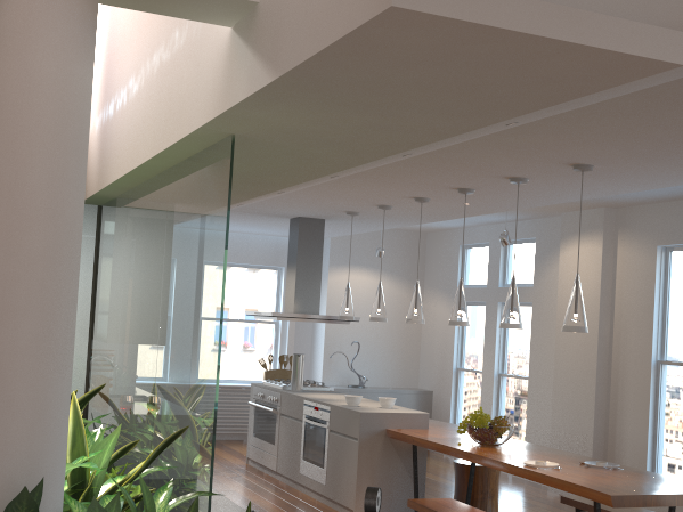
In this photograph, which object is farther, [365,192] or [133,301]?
[365,192]

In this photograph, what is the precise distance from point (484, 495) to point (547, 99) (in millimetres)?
5240

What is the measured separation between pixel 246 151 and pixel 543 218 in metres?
6.25

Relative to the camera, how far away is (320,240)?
33.1 ft

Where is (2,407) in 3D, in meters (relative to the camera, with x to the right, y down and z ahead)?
(-1.03, 0.46, 3.13)

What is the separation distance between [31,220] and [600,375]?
272 inches

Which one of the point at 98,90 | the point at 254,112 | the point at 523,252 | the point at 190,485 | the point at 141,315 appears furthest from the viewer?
the point at 523,252

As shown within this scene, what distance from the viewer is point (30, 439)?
315 centimetres

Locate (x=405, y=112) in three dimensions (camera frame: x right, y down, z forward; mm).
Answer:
(226, -505, 3564)

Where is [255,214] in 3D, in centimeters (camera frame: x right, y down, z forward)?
(-84, -41, 1011)

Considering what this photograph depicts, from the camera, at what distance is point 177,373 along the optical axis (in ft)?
15.8

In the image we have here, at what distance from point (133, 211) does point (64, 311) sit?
3044mm

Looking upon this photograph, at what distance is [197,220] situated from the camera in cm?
467

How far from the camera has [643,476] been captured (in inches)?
232

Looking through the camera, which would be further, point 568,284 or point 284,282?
point 284,282

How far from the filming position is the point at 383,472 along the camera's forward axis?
782 cm

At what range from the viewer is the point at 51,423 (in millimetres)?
3199

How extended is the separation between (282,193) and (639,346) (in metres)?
3.53

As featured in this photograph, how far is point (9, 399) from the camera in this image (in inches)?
123

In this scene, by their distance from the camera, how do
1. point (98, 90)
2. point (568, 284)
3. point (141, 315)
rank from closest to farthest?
point (141, 315), point (98, 90), point (568, 284)

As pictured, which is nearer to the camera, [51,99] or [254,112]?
[51,99]

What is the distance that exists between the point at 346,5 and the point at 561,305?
7427 mm

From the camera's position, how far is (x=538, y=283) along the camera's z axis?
1034 centimetres
